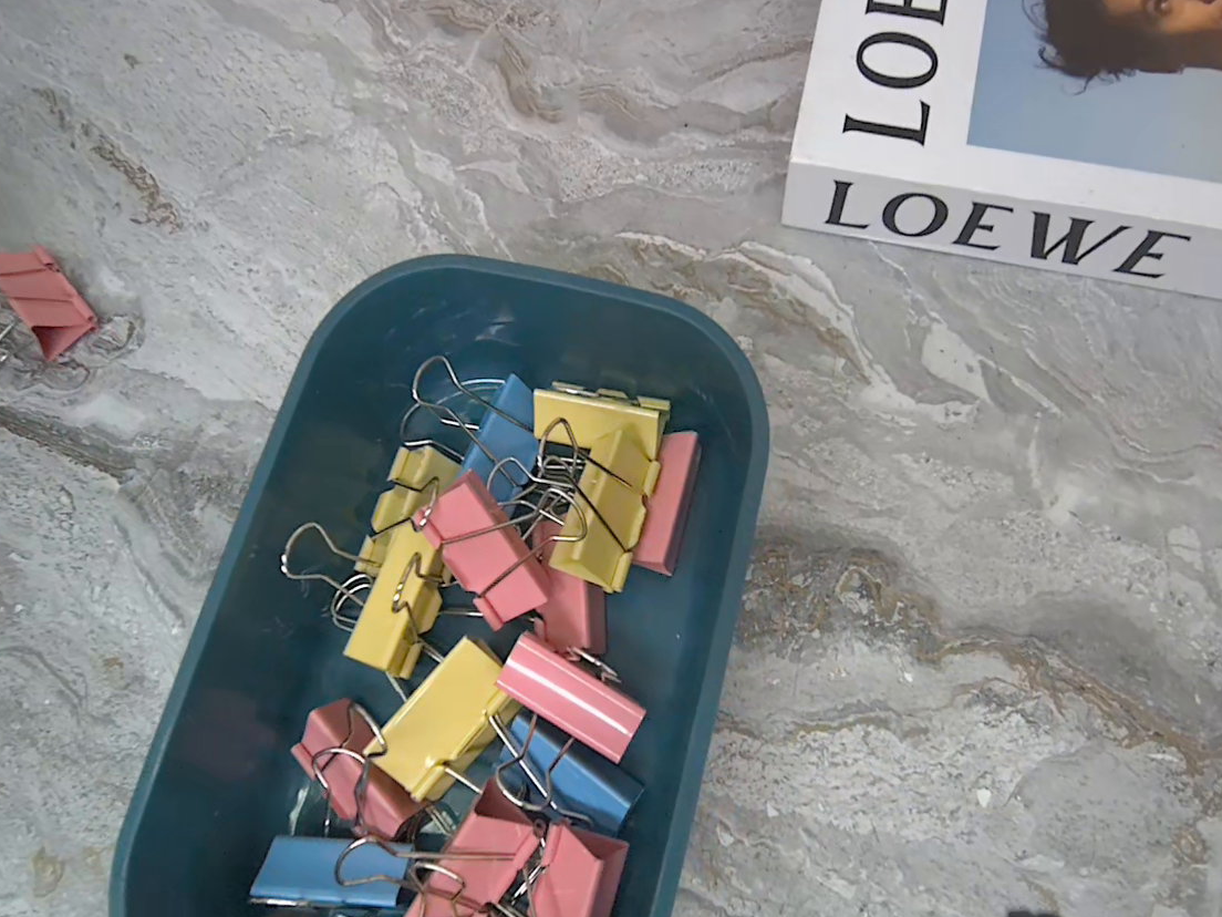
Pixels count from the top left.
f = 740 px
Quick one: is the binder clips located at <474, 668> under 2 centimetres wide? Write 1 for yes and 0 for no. 0
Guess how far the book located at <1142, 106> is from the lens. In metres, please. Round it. 0.29 metres
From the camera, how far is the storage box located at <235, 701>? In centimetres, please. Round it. 25 centimetres
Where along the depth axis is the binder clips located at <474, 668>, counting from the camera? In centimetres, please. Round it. 27 centimetres
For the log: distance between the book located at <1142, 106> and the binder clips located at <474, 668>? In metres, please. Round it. 0.33 metres
